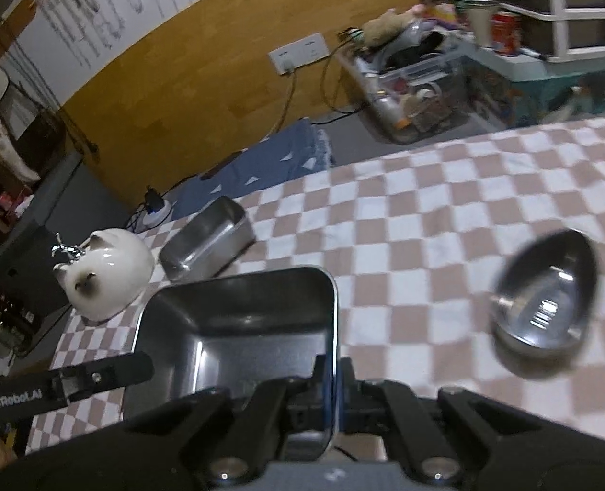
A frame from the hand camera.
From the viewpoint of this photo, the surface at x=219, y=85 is one thousand fifty-five millimetres away.
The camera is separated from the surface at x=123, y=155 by one thousand one hundred eighty-four millimetres.
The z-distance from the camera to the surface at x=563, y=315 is two hundred thirty-three millimetres.
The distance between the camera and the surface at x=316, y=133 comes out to one thousand millimetres.
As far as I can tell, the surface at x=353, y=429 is eighty-five millimetres from the camera.
